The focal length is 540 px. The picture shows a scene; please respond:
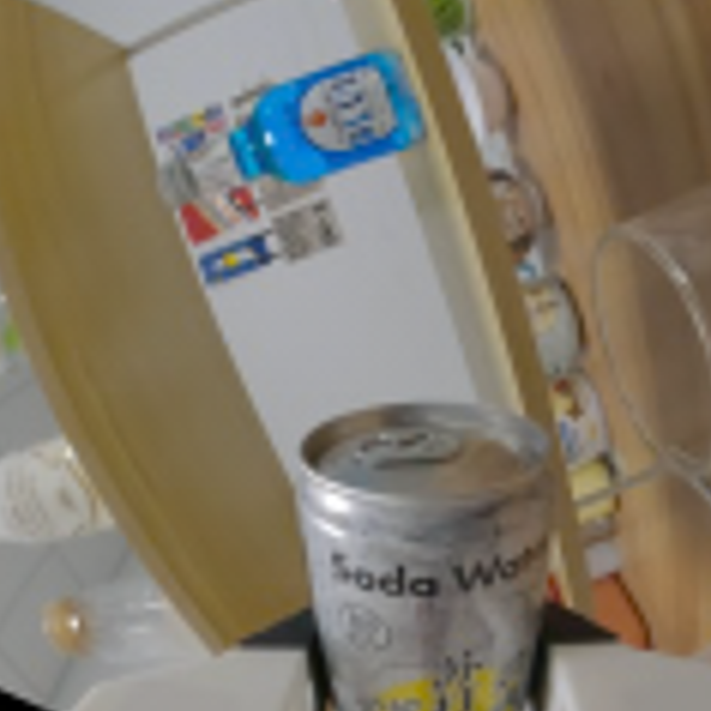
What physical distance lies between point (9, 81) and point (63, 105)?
5.0 centimetres

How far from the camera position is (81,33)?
0.246m

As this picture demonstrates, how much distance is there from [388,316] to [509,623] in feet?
6.514

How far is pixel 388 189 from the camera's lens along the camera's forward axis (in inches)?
75.26

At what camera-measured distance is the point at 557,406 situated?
23.41 inches

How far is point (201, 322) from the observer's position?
340 mm

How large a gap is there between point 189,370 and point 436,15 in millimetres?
470

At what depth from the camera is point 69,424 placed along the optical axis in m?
0.182

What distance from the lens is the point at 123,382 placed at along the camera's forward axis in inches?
8.83

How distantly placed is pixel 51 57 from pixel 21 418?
2.128 meters

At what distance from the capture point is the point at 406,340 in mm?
2080

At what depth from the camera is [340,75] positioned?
0.161 metres

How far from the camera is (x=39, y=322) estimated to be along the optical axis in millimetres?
175

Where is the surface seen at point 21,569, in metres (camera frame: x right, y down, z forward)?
(-1.296, 0.802, 1.566)

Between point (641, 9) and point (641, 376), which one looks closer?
point (641, 376)

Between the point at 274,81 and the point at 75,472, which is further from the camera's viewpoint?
the point at 274,81

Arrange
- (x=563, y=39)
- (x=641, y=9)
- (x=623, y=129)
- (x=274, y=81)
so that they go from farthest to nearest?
1. (x=274, y=81)
2. (x=563, y=39)
3. (x=623, y=129)
4. (x=641, y=9)

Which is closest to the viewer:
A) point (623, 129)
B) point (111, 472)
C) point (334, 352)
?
point (111, 472)

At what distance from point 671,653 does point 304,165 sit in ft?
2.445

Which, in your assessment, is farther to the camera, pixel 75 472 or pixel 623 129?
pixel 623 129

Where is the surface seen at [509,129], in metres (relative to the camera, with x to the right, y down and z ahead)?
(0.178, -0.271, 0.569)

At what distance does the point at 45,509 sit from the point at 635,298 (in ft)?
0.846

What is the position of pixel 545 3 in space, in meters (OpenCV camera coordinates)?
(0.142, -0.281, 0.328)
